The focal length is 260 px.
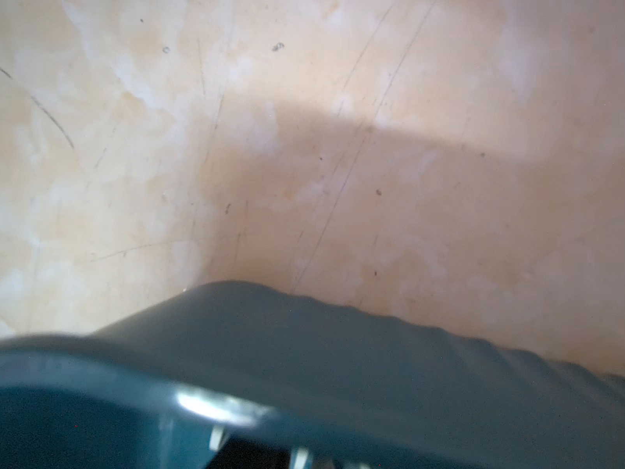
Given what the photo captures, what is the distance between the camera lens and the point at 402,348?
0.241ft

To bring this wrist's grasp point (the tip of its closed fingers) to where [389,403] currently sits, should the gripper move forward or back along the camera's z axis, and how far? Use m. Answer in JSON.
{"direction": "back", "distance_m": 0.045}

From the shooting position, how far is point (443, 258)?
9.1cm

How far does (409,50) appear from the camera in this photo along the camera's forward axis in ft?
0.276

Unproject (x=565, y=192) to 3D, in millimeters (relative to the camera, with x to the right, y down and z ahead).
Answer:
(86, -13, 81)

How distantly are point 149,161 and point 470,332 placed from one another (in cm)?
13.6

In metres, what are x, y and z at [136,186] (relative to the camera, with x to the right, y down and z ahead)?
(-0.068, -0.017, 0.109)

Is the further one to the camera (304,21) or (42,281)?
(42,281)

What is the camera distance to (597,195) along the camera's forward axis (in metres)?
0.079

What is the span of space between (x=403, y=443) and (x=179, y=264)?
0.325ft

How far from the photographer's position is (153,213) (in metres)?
0.109

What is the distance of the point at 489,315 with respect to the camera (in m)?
0.090

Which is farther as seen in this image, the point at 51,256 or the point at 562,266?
the point at 51,256

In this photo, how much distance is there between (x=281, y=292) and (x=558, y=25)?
124 millimetres

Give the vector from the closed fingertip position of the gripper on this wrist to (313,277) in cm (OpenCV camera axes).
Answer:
(-0.9, -3.5, 0.6)

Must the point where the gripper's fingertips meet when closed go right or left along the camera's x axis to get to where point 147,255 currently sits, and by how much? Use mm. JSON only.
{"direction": "left", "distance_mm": 76}

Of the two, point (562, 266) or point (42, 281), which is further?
point (42, 281)

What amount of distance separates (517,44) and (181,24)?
11.5 cm

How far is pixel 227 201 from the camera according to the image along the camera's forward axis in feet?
0.338

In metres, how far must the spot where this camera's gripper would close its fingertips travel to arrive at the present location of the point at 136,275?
0.090

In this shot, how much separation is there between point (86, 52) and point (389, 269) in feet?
0.444

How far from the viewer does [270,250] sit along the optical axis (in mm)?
102

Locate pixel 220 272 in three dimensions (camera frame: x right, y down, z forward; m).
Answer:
(-0.036, 0.014, 0.107)

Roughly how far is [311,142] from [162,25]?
0.216 feet

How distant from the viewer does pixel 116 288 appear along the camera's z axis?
0.117 m
